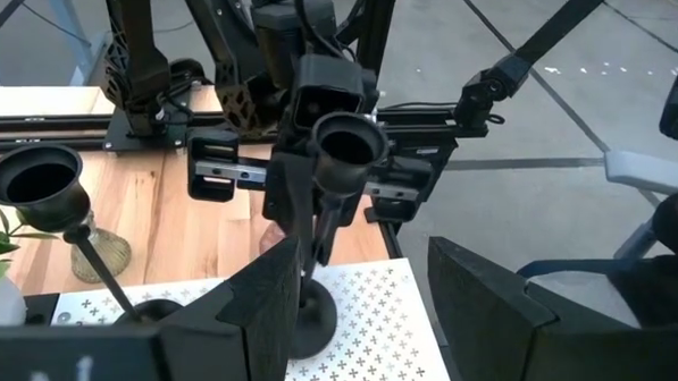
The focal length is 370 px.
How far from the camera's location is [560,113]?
2.477 metres

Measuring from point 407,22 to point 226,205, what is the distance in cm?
301.3

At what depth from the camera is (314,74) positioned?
0.249 metres

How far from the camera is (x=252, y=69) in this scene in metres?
0.364

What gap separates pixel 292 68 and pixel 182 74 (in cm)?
49.6

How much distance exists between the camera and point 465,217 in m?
1.766

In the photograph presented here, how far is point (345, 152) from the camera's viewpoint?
17.6 centimetres

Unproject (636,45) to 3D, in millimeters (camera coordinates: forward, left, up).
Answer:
(3392, -2734, 1331)

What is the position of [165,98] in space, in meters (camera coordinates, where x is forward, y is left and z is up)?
(0.640, 0.306, 0.163)

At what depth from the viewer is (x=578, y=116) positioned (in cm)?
248.5

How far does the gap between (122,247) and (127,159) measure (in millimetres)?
185

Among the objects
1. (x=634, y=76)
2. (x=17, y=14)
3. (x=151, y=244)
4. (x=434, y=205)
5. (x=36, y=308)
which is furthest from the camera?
(x=634, y=76)

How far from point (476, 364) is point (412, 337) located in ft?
0.882

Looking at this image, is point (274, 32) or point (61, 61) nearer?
point (274, 32)

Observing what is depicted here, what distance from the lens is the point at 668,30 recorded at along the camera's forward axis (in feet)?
12.246

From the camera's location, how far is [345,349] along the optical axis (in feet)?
1.029

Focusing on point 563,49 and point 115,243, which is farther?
point 563,49

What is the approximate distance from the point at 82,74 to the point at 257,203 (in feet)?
6.906

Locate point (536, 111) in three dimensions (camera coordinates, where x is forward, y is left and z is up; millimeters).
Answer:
(2462, -1318, 527)

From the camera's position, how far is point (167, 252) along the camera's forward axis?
500 millimetres

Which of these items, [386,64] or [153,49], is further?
[386,64]

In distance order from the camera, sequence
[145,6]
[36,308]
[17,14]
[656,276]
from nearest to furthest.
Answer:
[36,308]
[145,6]
[656,276]
[17,14]

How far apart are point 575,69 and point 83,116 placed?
3.375 metres
